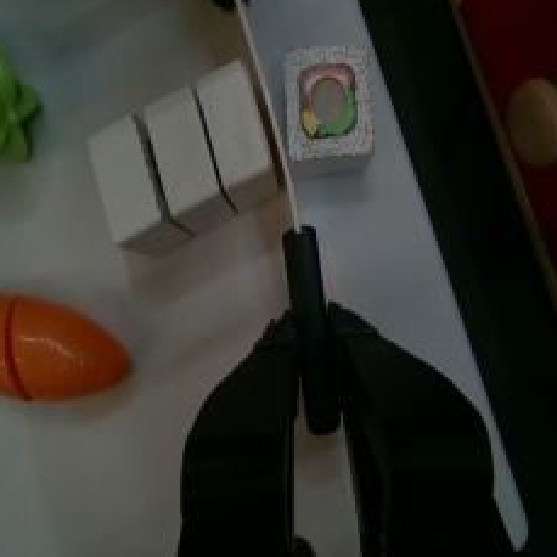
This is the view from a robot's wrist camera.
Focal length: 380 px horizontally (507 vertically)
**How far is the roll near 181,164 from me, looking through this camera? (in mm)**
161 millimetres

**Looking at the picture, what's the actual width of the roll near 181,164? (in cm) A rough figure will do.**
2 centimetres

